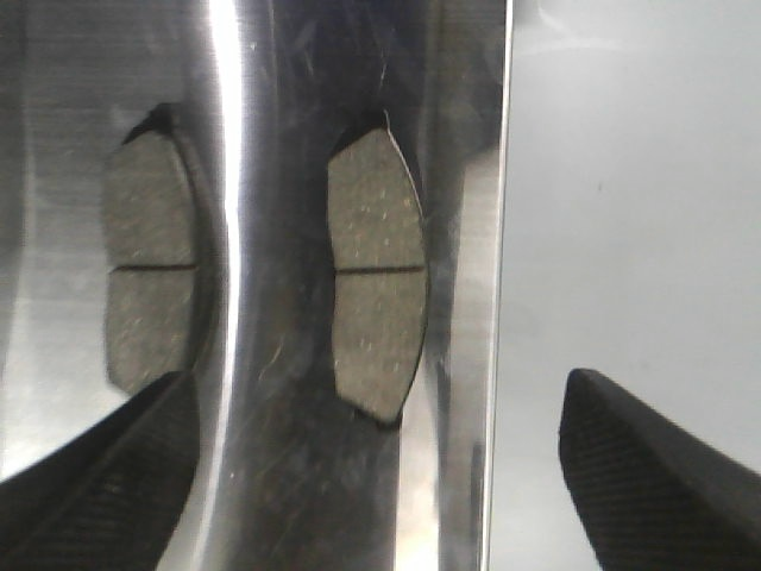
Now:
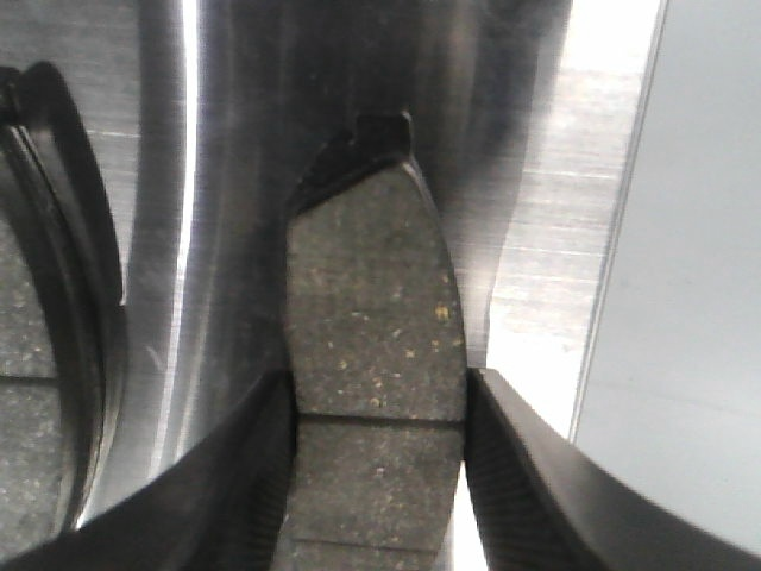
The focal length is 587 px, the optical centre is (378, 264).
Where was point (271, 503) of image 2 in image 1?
on the gripper
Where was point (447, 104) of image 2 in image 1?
[406, 105]
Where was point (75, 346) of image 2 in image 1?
[202, 249]
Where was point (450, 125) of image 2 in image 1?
[408, 117]
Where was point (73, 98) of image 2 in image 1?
[205, 117]
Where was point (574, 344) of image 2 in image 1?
[495, 244]
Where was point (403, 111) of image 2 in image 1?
[384, 109]
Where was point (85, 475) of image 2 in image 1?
[200, 340]
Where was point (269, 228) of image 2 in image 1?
[310, 185]
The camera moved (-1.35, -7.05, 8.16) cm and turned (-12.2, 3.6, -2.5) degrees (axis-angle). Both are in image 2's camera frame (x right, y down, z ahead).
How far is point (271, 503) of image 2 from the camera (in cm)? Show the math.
Same point in image 1: it moves with the camera, so can't triangulate
Estimated depth ≈ 9.8 cm
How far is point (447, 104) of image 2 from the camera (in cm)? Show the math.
Same point in image 1: (406, 105)
Lens distortion: small
With the camera's turn undone = (406, 105) rotated by (12.2, -3.6, 2.5) degrees = (380, -39)
Disparity in y = -39 - 104 = -143 px
Pixels from centre = -39 - 264 = -303 px
Depth = (focal length × move down - pixels from centre × move ahead) / disparity = (587 × (-7.05) - (-303) × 8.16) / (-143) = (-4138.35 - (-2472.48)) / (-143) = -1665.87 / (-143) = 11.6 cm
